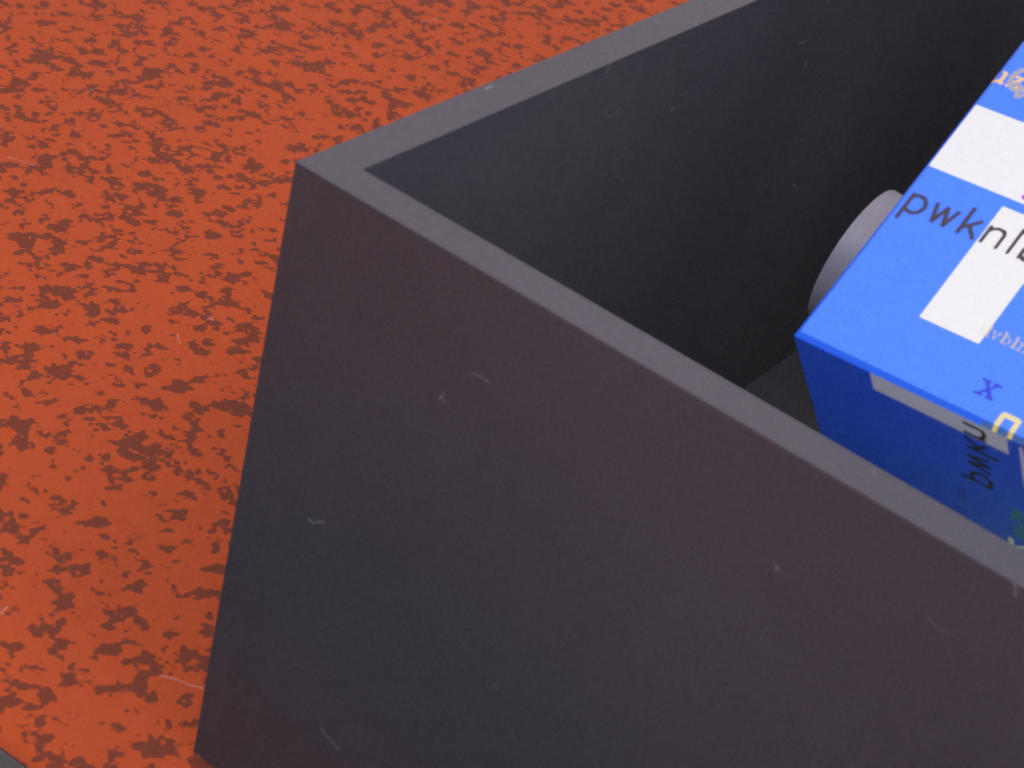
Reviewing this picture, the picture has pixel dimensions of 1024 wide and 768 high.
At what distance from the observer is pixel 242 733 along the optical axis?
1.096 ft

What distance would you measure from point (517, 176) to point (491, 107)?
1.9cm

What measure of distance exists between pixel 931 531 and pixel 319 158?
0.102 meters

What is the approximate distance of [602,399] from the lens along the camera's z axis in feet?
0.853

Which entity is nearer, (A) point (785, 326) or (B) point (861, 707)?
(B) point (861, 707)

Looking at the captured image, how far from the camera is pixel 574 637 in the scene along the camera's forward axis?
27.9 centimetres

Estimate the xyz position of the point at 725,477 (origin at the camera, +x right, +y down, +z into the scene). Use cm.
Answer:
(2.8, 1.2, 25.2)

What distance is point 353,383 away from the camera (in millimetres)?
287

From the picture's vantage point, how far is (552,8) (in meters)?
0.642

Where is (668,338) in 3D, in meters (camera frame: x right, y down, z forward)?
(0.033, -0.010, 0.415)

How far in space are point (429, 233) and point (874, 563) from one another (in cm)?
7.6

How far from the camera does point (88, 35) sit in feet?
1.825

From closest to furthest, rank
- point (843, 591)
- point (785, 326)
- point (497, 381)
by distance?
point (843, 591)
point (497, 381)
point (785, 326)

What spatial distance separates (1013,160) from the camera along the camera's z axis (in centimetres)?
31.0

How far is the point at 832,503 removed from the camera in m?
0.244

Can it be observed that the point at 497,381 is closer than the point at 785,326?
Yes

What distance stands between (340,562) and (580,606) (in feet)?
0.149

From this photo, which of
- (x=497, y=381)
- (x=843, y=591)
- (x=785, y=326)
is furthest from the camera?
(x=785, y=326)

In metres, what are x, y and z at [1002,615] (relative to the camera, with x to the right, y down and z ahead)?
(0.059, 0.028, 0.235)

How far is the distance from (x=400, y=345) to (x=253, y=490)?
45mm

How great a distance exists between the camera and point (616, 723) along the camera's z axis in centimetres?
28.0

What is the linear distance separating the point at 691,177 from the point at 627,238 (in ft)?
0.069
